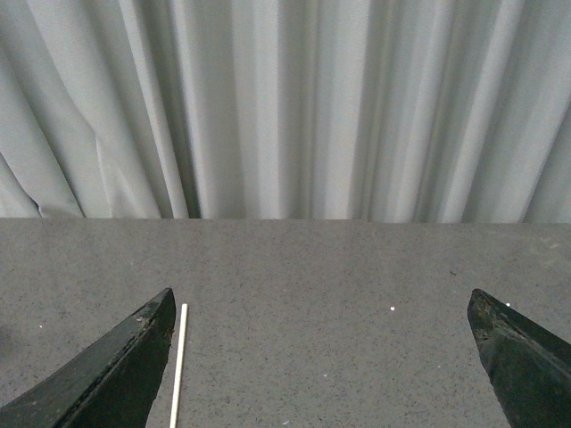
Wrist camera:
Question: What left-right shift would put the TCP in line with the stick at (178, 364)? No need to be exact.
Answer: Left by 5 inches.

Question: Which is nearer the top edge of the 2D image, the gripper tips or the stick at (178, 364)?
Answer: The gripper tips.

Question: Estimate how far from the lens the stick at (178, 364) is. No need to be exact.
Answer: 16 inches.

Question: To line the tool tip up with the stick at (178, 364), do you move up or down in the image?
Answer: Down.

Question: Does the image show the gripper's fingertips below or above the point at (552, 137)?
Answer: Below.

